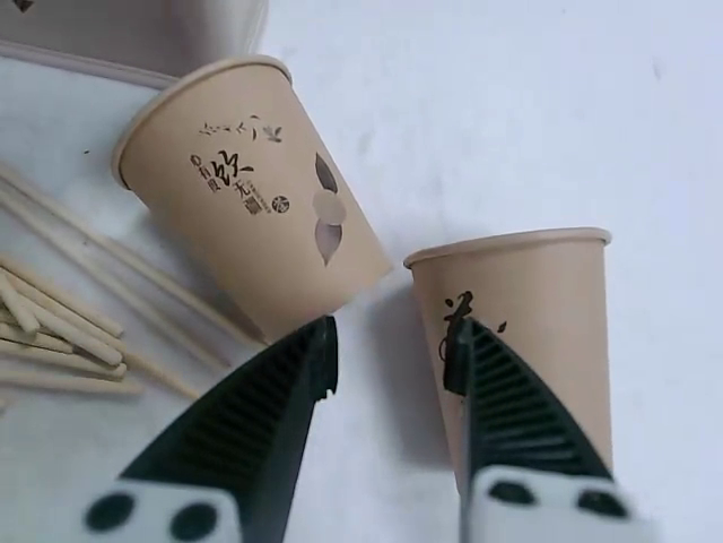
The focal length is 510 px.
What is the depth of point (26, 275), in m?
0.207
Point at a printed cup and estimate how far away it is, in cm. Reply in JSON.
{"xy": [237, 171], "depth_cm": 15.3}
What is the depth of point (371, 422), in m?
0.208
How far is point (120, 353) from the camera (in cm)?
20.2
